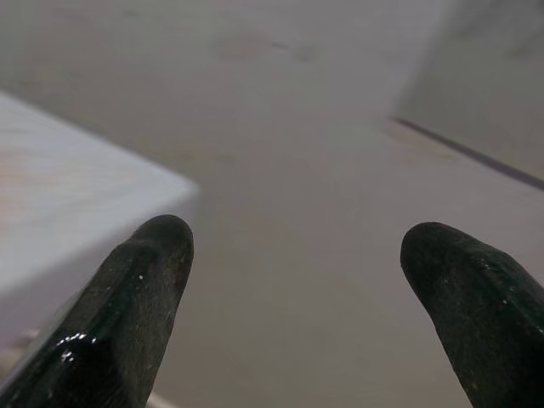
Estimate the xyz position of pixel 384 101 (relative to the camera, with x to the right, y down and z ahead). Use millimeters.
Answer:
(141, -133, 460)

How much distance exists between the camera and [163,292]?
0.078 meters

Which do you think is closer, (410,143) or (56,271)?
(56,271)

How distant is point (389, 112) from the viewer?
0.462m

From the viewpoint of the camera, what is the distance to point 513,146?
0.430 m

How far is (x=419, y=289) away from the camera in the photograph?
0.313ft

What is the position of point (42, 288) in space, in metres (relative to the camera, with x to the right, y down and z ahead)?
(-0.121, 0.044, 0.177)

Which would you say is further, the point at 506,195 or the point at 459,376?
the point at 506,195

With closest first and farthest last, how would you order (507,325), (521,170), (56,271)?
(507,325) → (56,271) → (521,170)

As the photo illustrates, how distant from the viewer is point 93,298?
0.061 meters

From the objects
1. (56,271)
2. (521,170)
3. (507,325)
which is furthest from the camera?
(521,170)

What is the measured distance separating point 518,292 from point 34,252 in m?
0.222

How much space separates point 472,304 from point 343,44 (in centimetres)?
44.8

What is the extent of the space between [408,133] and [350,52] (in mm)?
130

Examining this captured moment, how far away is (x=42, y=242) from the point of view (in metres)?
0.201

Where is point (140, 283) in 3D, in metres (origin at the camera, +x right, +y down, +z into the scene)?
(-0.026, 0.015, 0.066)

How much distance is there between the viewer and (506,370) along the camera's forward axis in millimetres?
63

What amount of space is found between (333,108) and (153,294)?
0.451 m

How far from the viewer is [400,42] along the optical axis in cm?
43.2

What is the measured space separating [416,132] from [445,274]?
1.371 ft

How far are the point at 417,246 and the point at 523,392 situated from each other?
0.134 ft

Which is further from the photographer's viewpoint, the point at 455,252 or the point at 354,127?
the point at 354,127

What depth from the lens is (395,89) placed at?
45.1 centimetres
